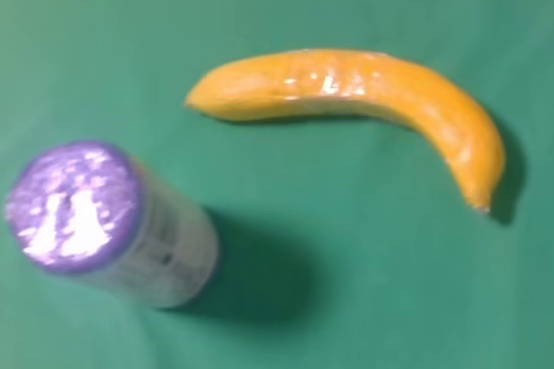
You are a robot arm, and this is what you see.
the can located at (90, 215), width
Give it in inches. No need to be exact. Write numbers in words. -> Two inches.
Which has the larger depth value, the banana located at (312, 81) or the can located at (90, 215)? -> The banana.
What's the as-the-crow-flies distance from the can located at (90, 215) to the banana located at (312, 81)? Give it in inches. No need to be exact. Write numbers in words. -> Six inches.
